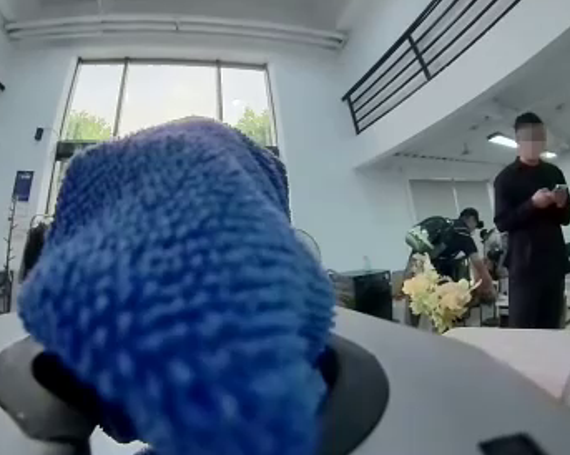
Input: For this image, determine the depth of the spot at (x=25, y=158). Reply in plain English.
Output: Roughly 2.10 m from the viewpoint.
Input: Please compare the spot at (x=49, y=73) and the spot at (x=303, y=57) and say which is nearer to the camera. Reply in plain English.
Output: The spot at (x=49, y=73) is nearer.
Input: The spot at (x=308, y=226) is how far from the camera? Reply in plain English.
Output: I'd estimate 3.70 m.
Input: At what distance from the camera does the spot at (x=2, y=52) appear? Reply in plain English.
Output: 1.63 m from the camera.
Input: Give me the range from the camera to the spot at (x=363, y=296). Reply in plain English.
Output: I'd say 3.03 m.
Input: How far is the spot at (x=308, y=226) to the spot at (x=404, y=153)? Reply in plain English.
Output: That's roughly 2.32 m.
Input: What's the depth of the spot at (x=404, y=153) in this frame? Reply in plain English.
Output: The depth is 4.46 m.
